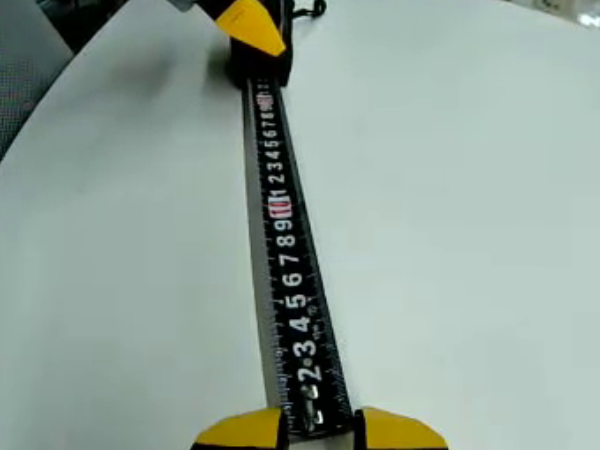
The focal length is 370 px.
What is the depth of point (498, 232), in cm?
19.4
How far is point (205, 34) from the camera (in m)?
0.346
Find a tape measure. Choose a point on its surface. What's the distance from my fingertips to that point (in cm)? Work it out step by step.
Where the fingertips would meet: at (334, 396), depth ≈ 12.5 cm
Tape measure: at (300, 341), depth ≈ 13.1 cm
Ahead = object depth - fingertip depth = 13.1 - 12.5 = 0.6 cm
Right of the fingertips ≈ -1.2 cm
Down from the fingertips ≈ -2.0 cm
Total distance = √(ahead² + right² + down²) = √(0.6² + (-1.2)² + (-2.0)²) = 2.4 cm
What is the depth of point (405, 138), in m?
0.240
